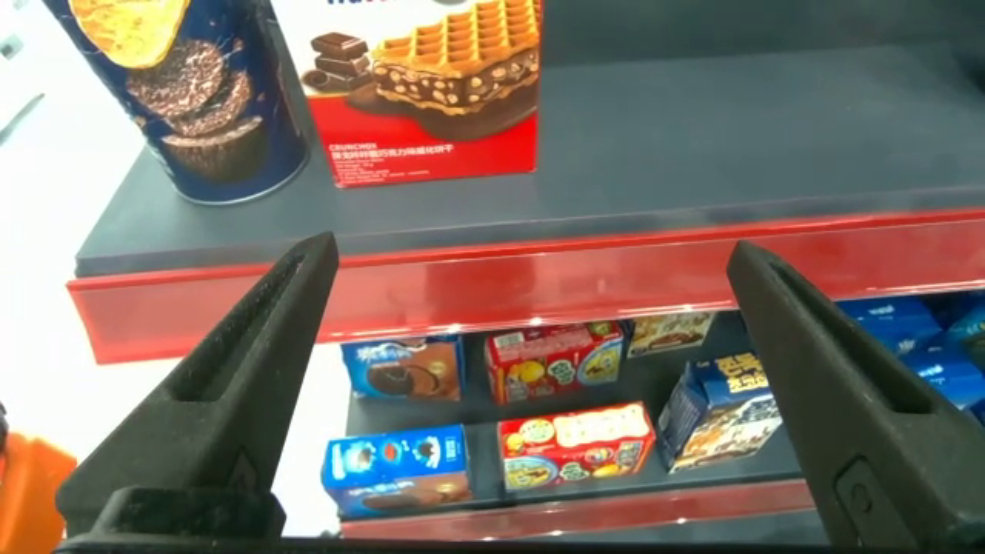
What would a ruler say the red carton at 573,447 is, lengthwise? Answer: 5.5 in.
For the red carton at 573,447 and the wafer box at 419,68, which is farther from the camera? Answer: The red carton lies farther out.
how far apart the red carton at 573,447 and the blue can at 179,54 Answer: Approximately 15.9 in.
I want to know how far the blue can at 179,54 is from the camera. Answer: That's 7.1 in.
